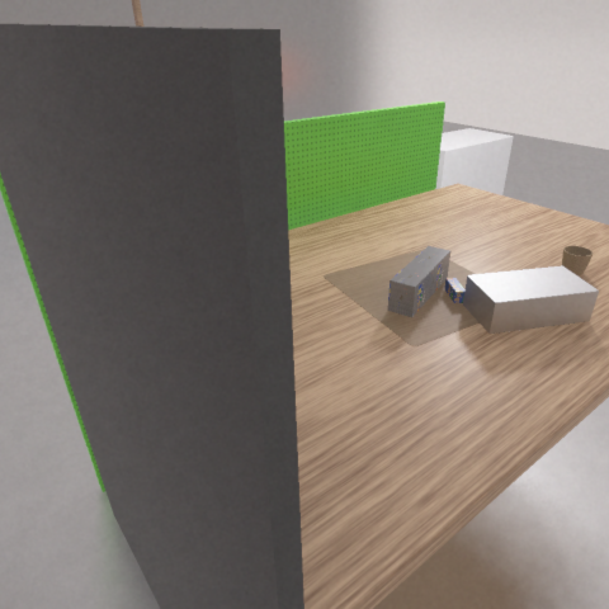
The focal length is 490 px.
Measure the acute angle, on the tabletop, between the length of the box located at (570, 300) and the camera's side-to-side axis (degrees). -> 10°
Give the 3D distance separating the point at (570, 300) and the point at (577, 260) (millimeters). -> 202 mm
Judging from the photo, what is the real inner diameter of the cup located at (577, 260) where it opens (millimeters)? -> 49 mm
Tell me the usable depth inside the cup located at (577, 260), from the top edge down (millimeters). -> 40 mm
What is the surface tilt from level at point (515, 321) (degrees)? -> 90°
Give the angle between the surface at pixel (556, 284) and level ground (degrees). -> 0°
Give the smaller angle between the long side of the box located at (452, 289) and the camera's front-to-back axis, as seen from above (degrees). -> 4°
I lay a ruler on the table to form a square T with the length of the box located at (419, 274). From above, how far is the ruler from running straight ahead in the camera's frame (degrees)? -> 56°
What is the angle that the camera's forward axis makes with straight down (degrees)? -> 60°
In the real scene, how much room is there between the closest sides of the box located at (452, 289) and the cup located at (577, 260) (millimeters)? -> 242 mm
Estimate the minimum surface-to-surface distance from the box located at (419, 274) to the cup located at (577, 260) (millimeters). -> 236 mm
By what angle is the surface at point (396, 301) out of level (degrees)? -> 90°
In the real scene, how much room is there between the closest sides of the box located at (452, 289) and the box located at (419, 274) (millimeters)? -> 12 mm
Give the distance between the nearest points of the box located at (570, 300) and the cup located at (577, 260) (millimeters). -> 95 mm
